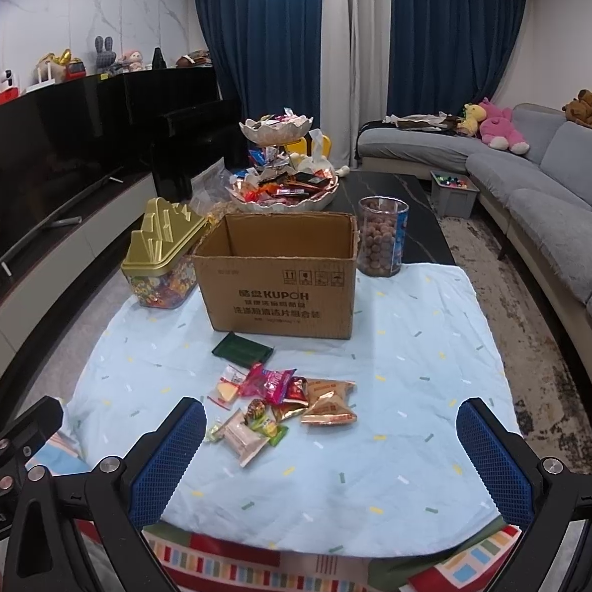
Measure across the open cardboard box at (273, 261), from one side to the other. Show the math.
True span ~ 20.6 cm
Opposite edges: (270, 335), (276, 214)
Apparent span = sqrt((276 - 270)**2 + (335 - 214)**2) = 121 px
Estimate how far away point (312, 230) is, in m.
0.518
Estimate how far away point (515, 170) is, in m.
1.395
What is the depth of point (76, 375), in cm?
88.4
